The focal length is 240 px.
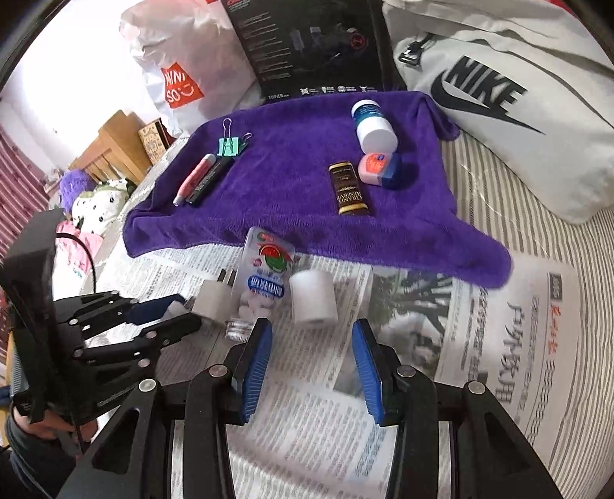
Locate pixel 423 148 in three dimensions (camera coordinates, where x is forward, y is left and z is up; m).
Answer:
(0.184, -0.102, 0.091)

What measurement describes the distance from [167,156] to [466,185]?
1.680 ft

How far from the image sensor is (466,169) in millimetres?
194

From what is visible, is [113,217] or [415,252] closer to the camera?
[415,252]

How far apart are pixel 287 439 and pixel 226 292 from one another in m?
0.111

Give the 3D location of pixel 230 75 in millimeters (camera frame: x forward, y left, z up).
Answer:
(316, 129, 295)

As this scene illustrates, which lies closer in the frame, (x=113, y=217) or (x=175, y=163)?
(x=175, y=163)

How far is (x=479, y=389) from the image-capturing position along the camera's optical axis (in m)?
0.058

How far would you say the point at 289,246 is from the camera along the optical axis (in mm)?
178

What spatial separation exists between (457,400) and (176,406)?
0.099 m

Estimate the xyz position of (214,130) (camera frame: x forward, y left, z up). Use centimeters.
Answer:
(33.4, 14.8, 19.2)

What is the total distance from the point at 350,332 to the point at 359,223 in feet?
0.230

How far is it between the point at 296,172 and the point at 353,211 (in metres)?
0.092

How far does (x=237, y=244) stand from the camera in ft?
0.696

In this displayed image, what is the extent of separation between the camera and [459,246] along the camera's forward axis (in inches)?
5.00

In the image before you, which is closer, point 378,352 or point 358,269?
point 378,352

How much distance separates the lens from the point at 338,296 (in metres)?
0.166

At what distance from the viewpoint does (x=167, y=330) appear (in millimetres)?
151

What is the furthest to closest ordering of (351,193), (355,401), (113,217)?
(113,217) → (351,193) → (355,401)

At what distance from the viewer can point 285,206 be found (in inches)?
8.65

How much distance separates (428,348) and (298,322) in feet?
0.275

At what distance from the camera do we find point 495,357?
4.21 inches

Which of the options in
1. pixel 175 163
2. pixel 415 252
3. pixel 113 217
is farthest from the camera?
pixel 113 217
